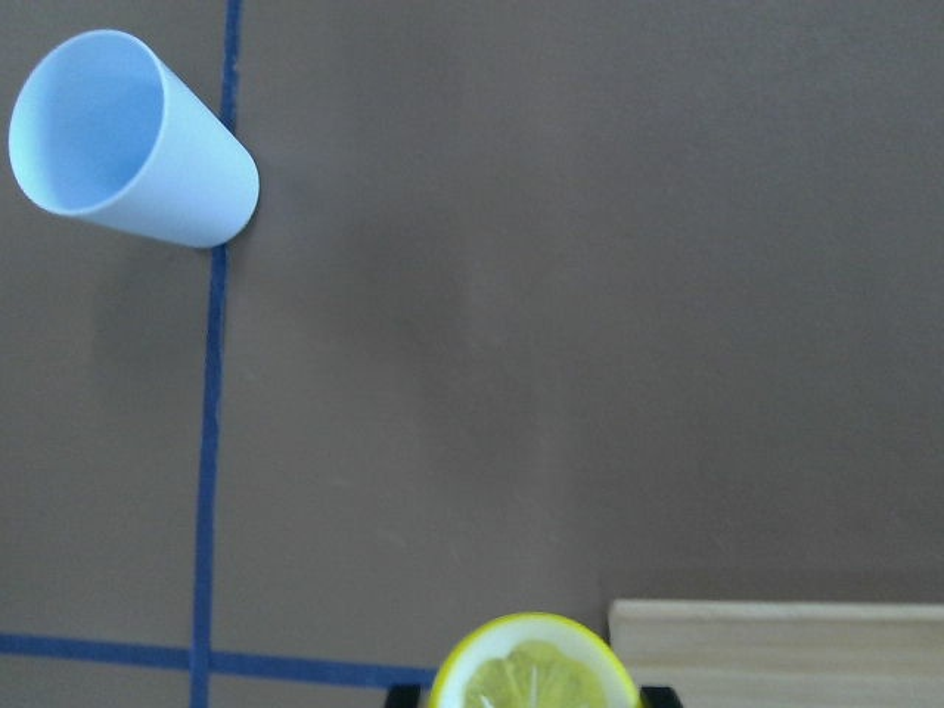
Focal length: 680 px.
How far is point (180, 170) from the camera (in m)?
0.276
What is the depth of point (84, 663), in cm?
33.2
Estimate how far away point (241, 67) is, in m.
0.355
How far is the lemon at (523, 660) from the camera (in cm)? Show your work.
Real span ≈ 3.8 cm
Edge pixels: (446, 660), (618, 660)
Apparent span = 618 − 446 = 172 px
Depth = focal length × real span / apparent span = 680 × 3.8 / 172 = 15.0 cm
